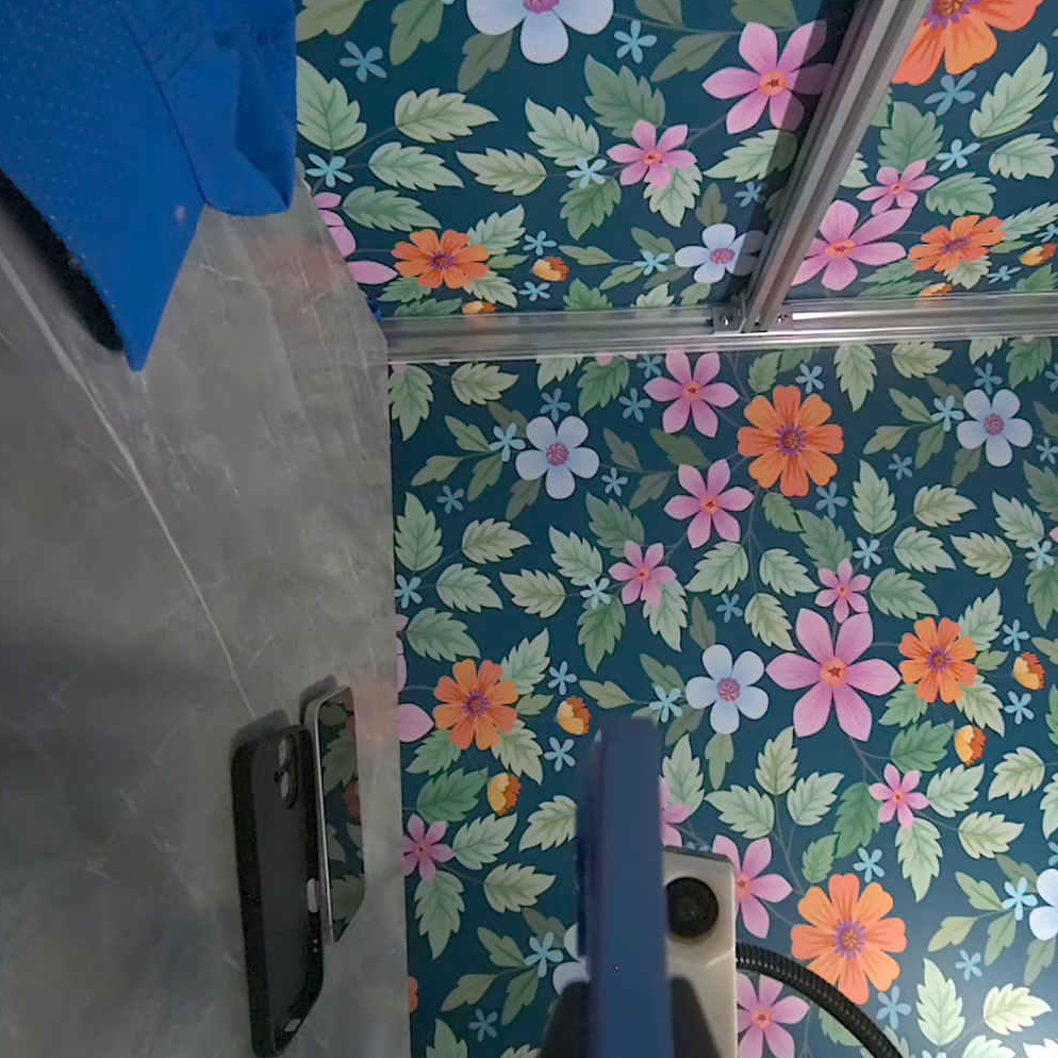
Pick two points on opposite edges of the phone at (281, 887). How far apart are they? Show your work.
Actual span ≈ 15.7 cm
Endpoints: (272, 730), (291, 1039)
Apparent span = √((291 − 272)² + (1039 − 730)²) = 310 px
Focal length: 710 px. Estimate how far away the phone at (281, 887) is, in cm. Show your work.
Depth = focal length × actual span ÷ apparent span = 710 × 15.7 ÷ 310 = 36.0 cm
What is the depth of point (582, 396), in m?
0.788
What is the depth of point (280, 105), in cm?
36.5
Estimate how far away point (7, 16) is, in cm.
19.3
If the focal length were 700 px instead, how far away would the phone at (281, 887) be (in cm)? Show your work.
Depth = focal length × actual span ÷ apparent span = 700 × 15.7 ÷ 310 = 35.5 cm
